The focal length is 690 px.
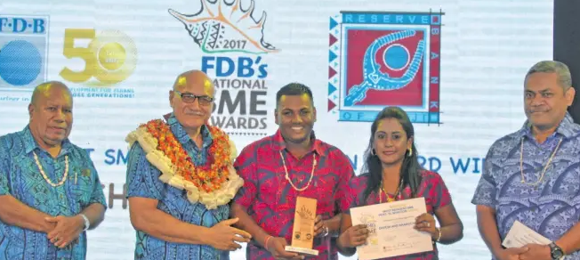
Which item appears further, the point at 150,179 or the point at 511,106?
the point at 511,106

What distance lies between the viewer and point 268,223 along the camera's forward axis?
3823 millimetres

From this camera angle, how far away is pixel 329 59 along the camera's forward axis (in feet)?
16.6

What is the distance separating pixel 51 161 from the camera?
12.2 feet

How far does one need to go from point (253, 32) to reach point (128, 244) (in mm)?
1818

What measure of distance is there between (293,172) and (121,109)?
6.11 ft

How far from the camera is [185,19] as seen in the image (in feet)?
17.0

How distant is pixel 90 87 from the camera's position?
17.0ft

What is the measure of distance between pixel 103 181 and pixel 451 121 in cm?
260

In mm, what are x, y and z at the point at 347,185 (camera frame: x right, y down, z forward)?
(314, 305, 3787)

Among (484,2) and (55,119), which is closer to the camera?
(55,119)

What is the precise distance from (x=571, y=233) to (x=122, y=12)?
11.5 ft

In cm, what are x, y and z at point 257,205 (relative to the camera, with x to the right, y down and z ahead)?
(-18, 42, 386)

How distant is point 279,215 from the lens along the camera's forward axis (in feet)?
12.5

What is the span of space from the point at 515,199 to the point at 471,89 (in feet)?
5.34

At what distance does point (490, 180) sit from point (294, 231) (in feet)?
3.62

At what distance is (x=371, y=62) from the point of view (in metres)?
5.05

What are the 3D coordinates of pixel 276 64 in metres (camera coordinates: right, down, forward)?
(-0.10, -0.48, 5.11)

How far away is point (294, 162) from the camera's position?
3888mm

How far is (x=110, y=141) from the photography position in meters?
5.16
